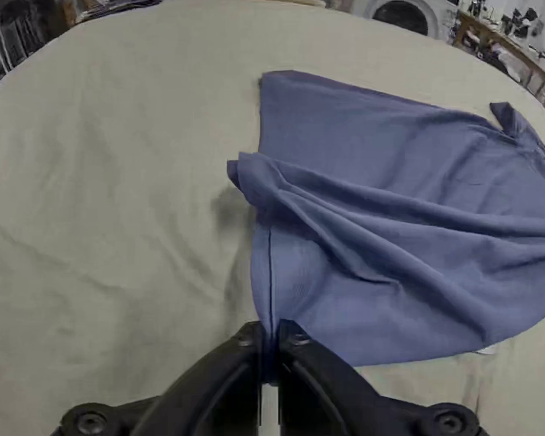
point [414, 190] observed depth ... 8 in
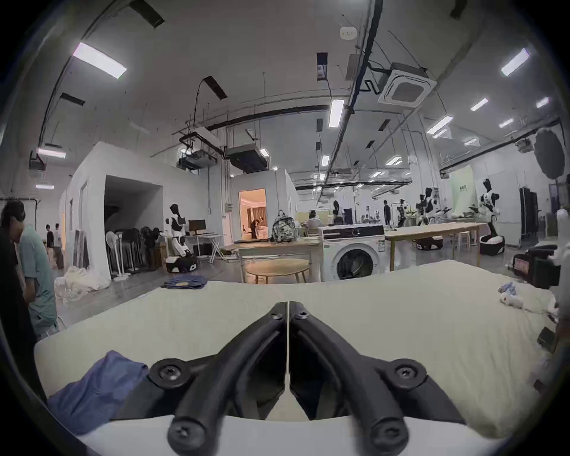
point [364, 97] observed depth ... 174 in
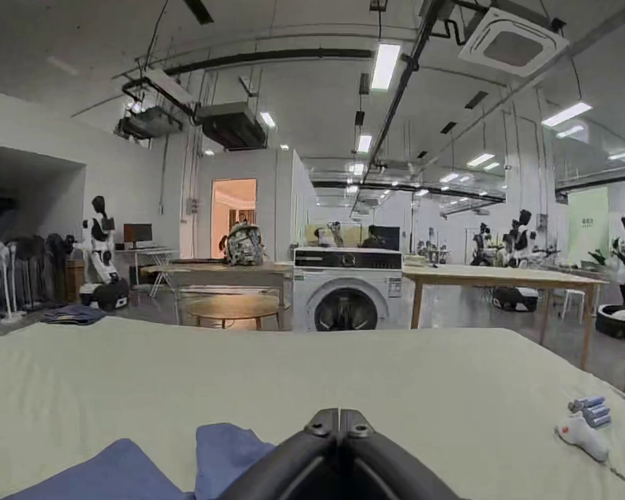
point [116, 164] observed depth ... 186 in
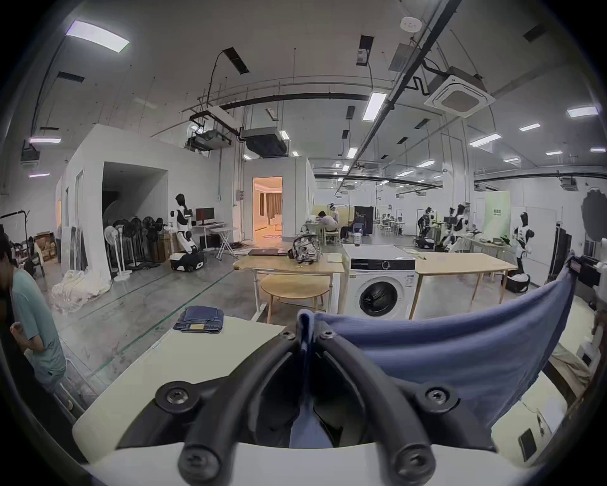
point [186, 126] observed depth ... 164 in
